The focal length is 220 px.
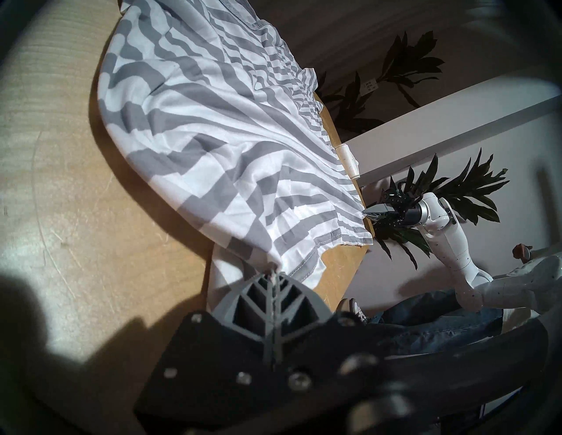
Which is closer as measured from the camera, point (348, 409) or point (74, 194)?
point (348, 409)

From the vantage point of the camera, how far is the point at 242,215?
0.122 metres

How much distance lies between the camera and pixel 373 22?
3.472ft

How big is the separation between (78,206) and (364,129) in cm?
166.0

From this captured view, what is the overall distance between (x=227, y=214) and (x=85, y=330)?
0.260ft

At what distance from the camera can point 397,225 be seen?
1.808 ft

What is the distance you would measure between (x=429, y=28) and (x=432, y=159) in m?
0.980

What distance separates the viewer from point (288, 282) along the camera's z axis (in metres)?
0.110

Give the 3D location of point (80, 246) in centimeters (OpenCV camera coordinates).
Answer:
(-7.3, 1.1, 6.8)

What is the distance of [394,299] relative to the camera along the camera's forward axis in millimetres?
1491

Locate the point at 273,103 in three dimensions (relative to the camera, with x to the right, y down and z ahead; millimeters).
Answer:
(-5, -150, 278)

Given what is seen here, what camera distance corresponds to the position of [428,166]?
1.320 m

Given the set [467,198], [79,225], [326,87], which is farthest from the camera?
[326,87]

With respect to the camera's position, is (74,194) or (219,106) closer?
(74,194)

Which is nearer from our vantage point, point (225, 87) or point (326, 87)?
point (225, 87)

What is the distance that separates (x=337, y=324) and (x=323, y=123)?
2.330 feet

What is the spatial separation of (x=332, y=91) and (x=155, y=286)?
1.843m

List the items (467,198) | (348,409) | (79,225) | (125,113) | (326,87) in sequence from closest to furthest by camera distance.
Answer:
(348,409) < (79,225) < (125,113) < (467,198) < (326,87)

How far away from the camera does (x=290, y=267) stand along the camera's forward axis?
16.7cm

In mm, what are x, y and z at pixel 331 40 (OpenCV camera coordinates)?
(334, -1074, 1159)

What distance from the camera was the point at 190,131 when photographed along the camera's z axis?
0.123 metres

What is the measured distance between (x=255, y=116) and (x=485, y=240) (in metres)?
1.796

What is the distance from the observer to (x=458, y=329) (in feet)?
2.232
